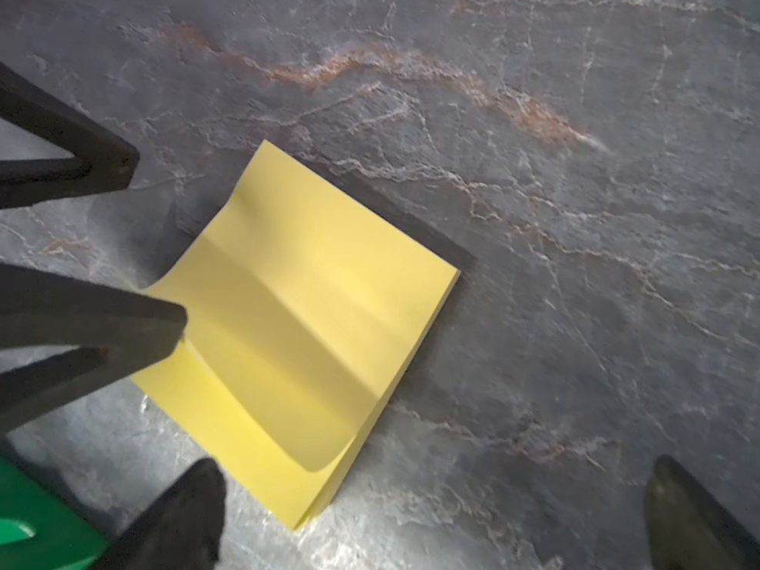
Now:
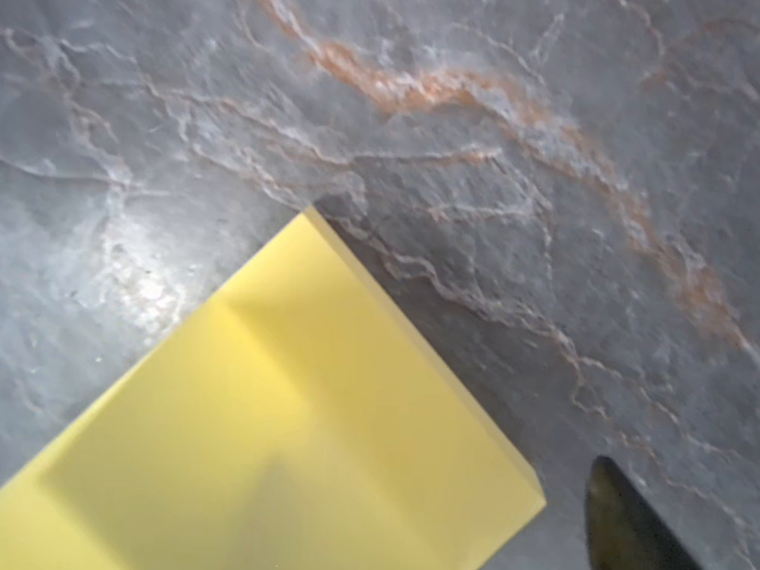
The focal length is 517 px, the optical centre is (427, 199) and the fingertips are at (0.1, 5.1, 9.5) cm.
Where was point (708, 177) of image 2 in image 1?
[511, 48]
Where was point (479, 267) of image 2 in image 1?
[385, 151]
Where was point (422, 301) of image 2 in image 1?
[357, 184]
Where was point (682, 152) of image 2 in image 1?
[489, 41]
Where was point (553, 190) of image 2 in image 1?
[417, 91]
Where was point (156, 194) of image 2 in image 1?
[199, 176]
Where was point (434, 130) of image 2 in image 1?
[339, 86]
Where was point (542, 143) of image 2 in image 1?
[402, 69]
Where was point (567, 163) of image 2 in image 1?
[421, 74]
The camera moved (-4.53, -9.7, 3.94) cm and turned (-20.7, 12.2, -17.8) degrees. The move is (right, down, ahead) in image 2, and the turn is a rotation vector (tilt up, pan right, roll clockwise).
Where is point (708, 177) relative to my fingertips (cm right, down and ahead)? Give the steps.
In image 1: (511, 48)
Lens distortion: small
Corrected for the turn = (511, 48) rotated by (20.7, -12.2, 17.8) degrees = (487, -157)
Parallax in y = -157 − 177 = -334 px
Pixels from centre = -157 − 199 = -356 px
Depth = (focal length × move down − pixels from centre × move ahead) / parallax = (517 × (-9.7) − (-356) × 3.94) / (-334) = (-5014.9 − (-1402.64)) / (-334) = -3612.26 / (-334) = 10.8 cm
Right of the camera = (x − centre x) × depth / focal length = (708 − 427) × 10.8 / 517 = 5.9 cm
Down from the camera = (y − centre y) × depth / focal length = (177 − 199) × 10.8 / 517 = -0.5 cm
Offset = (right, down, depth) − fingertips = (5.9, -0.5, 10.8) − (0.1, 5.1, 9.5) = (5.8, -5.6, 1.3) cm
Is that point where the fingertips would close? no
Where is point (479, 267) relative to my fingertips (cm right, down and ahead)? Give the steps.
In image 1: (385, 151)
Lens distortion: small
Corrected for the turn = (385, 151) rotated by (20.7, -12.2, 17.8) degrees = (311, -89)
Parallax in y = -89 − 267 = -356 px
Pixels from centre = -89 − 199 = -288 px
Depth = (focal length × move down − pixels from centre × move ahead) / parallax = (517 × (-9.7) − (-288) × 3.94) / (-356) = (-5014.9 − (-1134.72)) / (-356) = -3880.18 / (-356) = 10.9 cm
Right of the camera = (x − centre x) × depth / focal length = (479 − 427) × 10.9 / 517 = 1.1 cm
Down from the camera = (y − centre y) × depth / focal length = (267 − 199) × 10.9 / 517 = 1.4 cm
Offset = (right, down, depth) − fingertips = (1.1, 1.4, 10.9) − (0.1, 5.1, 9.5) = (1.0, -3.7, 1.4) cm
Is that point where the fingertips would close? no
